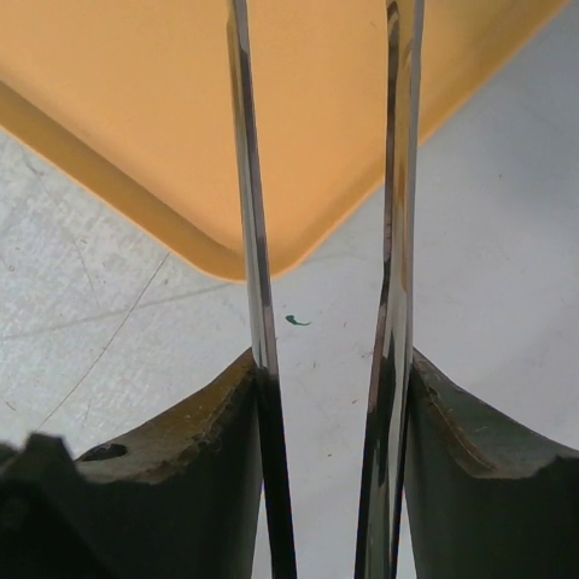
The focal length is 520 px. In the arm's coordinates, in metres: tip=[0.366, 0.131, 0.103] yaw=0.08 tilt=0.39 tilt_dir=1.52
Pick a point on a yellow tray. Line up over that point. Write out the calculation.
Yellow tray: pixel (95, 75)
Where the gripper would land: (321, 238)
Error right in the image ≈ -0.084 m
Error up in the image ≈ 0.066 m
Image right, in the arm's axes = (cos(yaw), sin(yaw)) = (cos(0.08), sin(0.08)) = (0.997, 0.080)
Image up, in the arm's axes = (-sin(yaw), cos(yaw)) = (-0.080, 0.997)
Move = error right * image right + error up * image up = -0.084 * (0.997, 0.080) + 0.066 * (-0.080, 0.997) = (-0.089, 0.059) m
Target = tip + move = (0.366, 0.131) + (-0.089, 0.059) = (0.277, 0.190) m
Distance to move = sqrt((-0.089)^2 + 0.059^2) = 0.107 m
Lined up before the move (within 0.02 m)? 0.107 >= 0.02, so no
